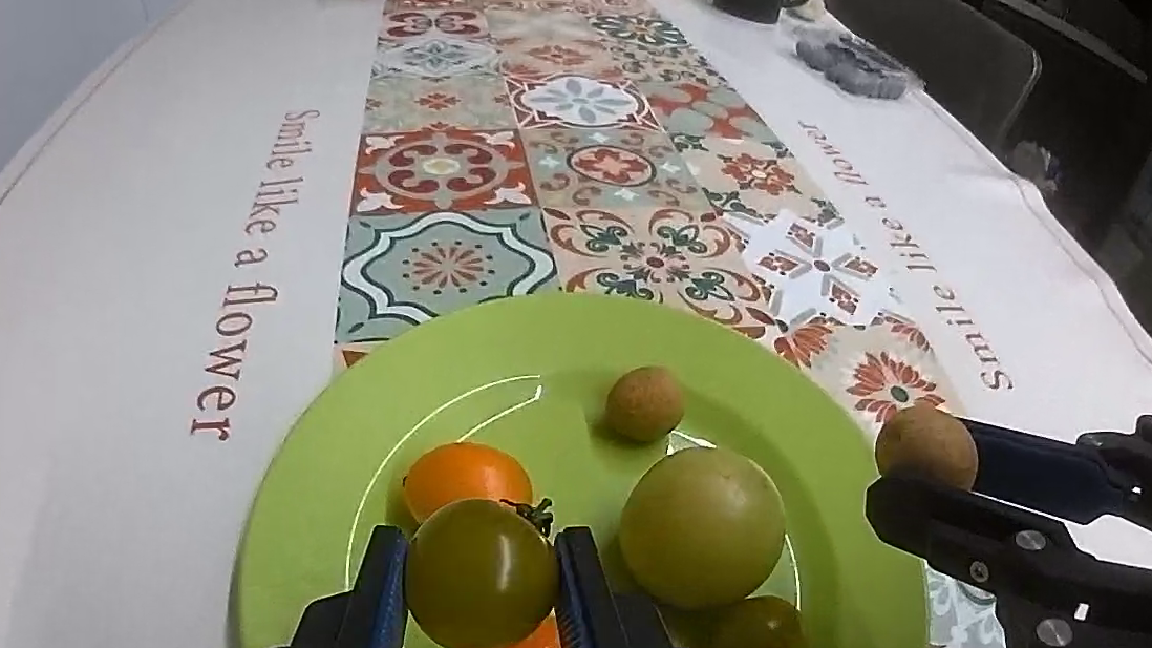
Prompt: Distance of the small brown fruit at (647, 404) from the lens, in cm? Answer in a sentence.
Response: The small brown fruit at (647, 404) sits 21.2 centimeters from the camera.

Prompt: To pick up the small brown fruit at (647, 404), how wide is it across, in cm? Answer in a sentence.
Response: Measured across, the small brown fruit at (647, 404) comes to 2.7 centimeters.

